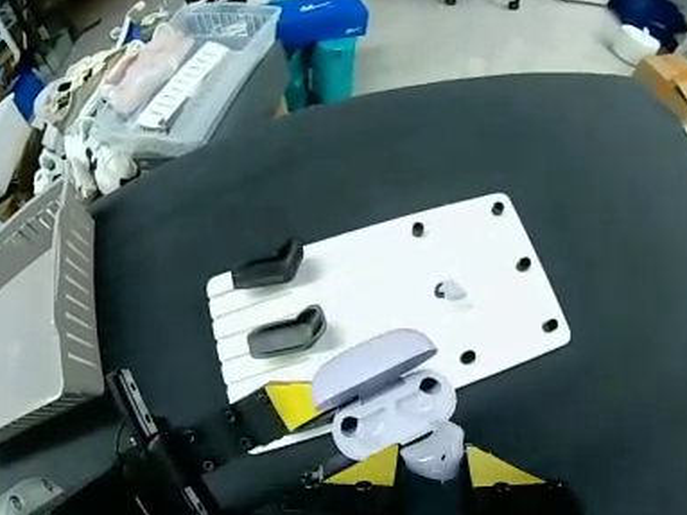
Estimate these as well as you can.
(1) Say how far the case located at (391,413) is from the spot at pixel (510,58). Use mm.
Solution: Measured point to point, the case located at (391,413) and the spot at pixel (510,58) are 1944 mm apart.
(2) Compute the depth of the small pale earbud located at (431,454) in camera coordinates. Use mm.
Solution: Seen from the camera, the small pale earbud located at (431,454) lies at a depth of 97 mm.
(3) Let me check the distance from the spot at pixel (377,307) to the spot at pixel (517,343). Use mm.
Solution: Between the spot at pixel (377,307) and the spot at pixel (517,343), the distance is 123 mm.
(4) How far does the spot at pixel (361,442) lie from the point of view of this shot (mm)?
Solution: The z-distance from the camera to the spot at pixel (361,442) is 117 mm.
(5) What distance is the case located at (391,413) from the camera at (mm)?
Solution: The estimated depth of the case located at (391,413) from the camera is 120 mm.
